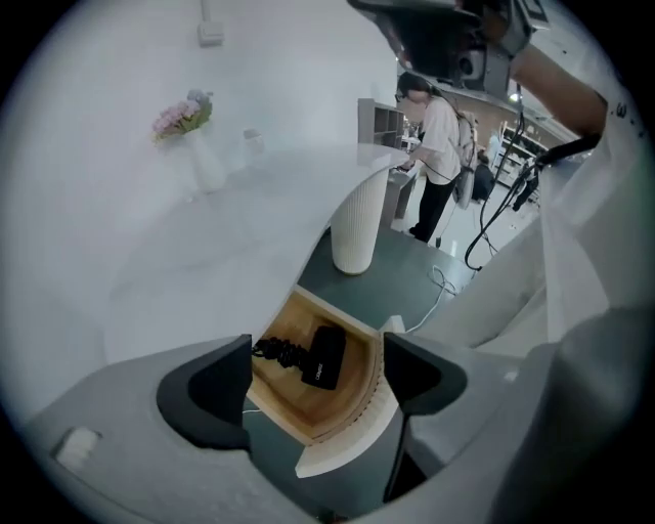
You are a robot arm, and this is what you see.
### How far would I have to move to get from pixel (426, 280) to the black hair dryer at (325, 356) in a straight line (m)? Answer in JSON.
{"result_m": 1.001}

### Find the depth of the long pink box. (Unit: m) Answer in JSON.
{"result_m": null}

### What is the distance between the camera and pixel (315, 140) (m)? Answer in JSON.
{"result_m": 0.747}

### Pixel (264, 289) to pixel (412, 293), how far (m)? Answer in JSON.
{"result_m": 1.014}

